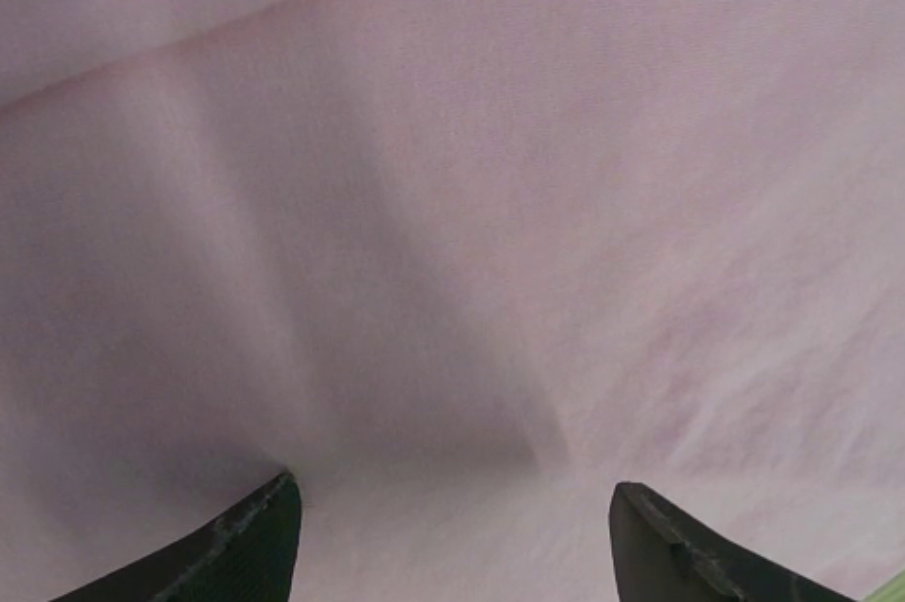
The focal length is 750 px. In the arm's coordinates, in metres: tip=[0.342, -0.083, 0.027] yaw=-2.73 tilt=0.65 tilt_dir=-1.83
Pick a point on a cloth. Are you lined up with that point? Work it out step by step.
Cloth: pixel (466, 235)
Going straight down, the gripper lands at: (428, 460)
Error right in the picture ~ 0.009 m
Error up in the picture ~ 0.047 m
Picture right, in the arm's axes = (cos(yaw), sin(yaw)) = (cos(-2.73), sin(-2.73)) = (-0.916, -0.400)
Picture up, in the arm's axes = (-sin(yaw), cos(yaw)) = (0.400, -0.916)
Move = error right * picture right + error up * picture up = 0.009 * (-0.916, -0.400) + 0.047 * (0.400, -0.916) = (0.011, -0.047) m
Target = tip + move = (0.342, -0.083) + (0.011, -0.047) = (0.353, -0.130) m
Length of the move = sqrt(0.011**2 + (-0.047)**2) = 0.048 m
Lined up (within 0.02 m)? 0.048 >= 0.02, so no
